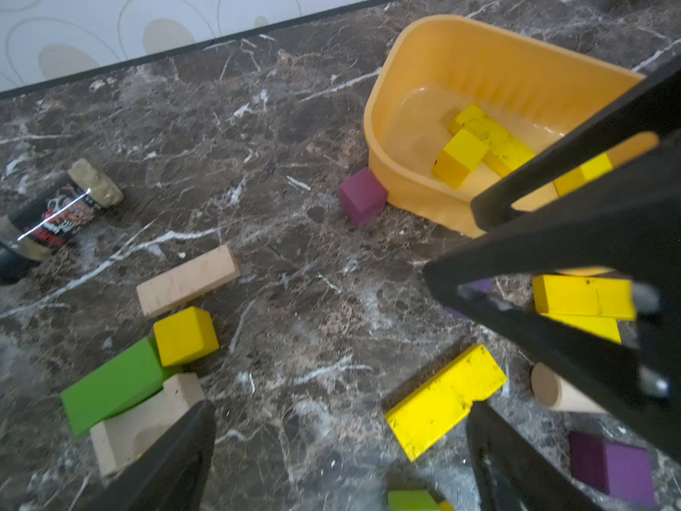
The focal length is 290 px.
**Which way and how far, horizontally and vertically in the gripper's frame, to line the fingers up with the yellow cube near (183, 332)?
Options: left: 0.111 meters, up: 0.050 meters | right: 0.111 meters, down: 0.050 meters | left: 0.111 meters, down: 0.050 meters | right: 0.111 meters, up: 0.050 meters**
left: 0.111 meters, down: 0.050 meters

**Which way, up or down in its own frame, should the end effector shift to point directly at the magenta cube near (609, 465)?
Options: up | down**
down

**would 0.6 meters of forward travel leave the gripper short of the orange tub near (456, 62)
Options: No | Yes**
No

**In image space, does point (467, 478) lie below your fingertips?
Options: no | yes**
yes

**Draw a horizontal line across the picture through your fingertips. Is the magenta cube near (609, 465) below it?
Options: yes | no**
yes

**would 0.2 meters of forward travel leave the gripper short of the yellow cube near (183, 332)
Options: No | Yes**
No

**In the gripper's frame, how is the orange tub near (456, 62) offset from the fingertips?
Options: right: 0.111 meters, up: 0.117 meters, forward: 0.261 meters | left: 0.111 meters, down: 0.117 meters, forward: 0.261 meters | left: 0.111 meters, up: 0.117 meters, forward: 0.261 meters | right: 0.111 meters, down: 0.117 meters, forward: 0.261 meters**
right: 0.111 meters, up: 0.117 meters, forward: 0.261 meters

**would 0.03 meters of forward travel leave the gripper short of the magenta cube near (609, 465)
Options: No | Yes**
Yes

